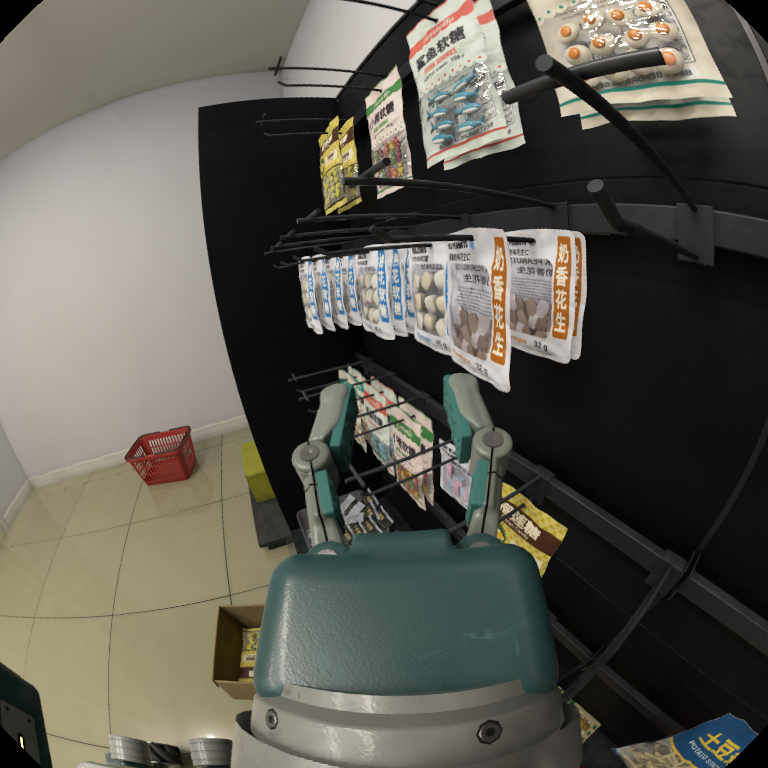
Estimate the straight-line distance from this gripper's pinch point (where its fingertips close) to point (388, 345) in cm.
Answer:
69.3

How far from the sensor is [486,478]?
0.08 meters

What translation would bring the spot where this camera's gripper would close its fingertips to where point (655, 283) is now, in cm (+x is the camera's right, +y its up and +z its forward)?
(25.4, 10.6, 8.5)

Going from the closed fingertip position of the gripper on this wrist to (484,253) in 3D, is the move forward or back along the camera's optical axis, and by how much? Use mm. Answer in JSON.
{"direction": "forward", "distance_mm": 91}

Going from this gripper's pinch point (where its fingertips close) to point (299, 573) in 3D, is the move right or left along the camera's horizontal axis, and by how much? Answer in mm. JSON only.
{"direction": "left", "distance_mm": 23}

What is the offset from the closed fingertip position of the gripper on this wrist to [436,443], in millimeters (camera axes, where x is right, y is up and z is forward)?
(116, -129, 585)

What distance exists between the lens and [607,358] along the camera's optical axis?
28.1cm

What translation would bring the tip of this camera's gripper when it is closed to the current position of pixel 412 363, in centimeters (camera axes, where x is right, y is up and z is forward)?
(5.9, 5.7, 59.1)

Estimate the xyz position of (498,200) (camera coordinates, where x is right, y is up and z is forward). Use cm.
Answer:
(15.6, 25.0, 35.0)

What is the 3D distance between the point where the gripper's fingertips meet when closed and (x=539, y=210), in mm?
296

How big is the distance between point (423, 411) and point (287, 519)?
74.5 centimetres

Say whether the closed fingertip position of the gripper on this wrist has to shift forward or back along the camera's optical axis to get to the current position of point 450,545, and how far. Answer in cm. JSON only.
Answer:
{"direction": "back", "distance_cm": 6.2}

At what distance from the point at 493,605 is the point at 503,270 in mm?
202

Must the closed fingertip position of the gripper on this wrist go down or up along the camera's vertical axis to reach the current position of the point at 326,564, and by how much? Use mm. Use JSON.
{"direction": "down", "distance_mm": 26}

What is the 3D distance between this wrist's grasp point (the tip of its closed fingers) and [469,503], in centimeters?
5.0

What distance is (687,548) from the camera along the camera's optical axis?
0.19m

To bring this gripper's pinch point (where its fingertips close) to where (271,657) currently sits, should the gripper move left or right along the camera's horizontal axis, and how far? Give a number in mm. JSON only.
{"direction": "left", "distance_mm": 26}

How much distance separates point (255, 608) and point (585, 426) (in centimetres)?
92.1

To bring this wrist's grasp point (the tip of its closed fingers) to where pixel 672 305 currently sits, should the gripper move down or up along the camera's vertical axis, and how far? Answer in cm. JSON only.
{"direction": "up", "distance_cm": 8.4}

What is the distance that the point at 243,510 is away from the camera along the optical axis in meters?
1.32
